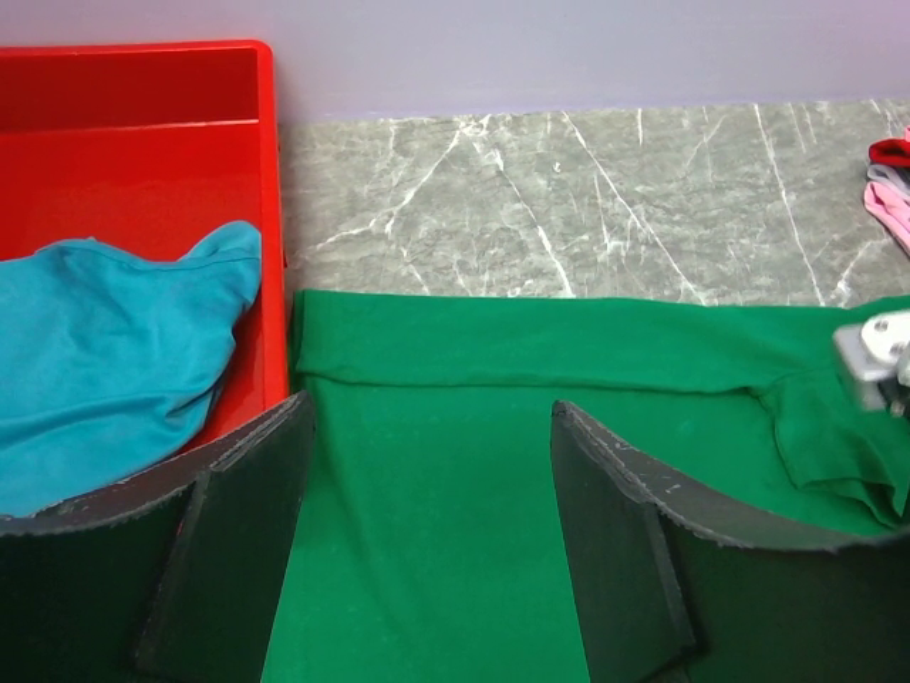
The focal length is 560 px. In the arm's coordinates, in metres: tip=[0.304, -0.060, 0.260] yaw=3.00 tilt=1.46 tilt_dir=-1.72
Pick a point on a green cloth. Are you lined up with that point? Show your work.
Green cloth: at (428, 575)
Going straight down, the gripper lands at: (411, 583)
Error right in the picture: about 0.010 m
Error up in the picture: about 0.005 m
Picture right, in the arm's axes = (cos(yaw), sin(yaw)) = (cos(3.00), sin(3.00)) = (-0.990, 0.141)
Picture up, in the arm's axes = (-sin(yaw), cos(yaw)) = (-0.141, -0.990)
Move = error right * picture right + error up * picture up = 0.010 * (-0.990, 0.141) + 0.005 * (-0.141, -0.990) = (-0.011, -0.004) m
New position = tip + move = (0.304, -0.060) + (-0.011, -0.004) = (0.293, -0.064) m
Length of the move = sqrt((-0.011)^2 + (-0.004)^2) = 0.012 m
Lined up (within 0.02 m)? 0.012 < 0.02, so yes
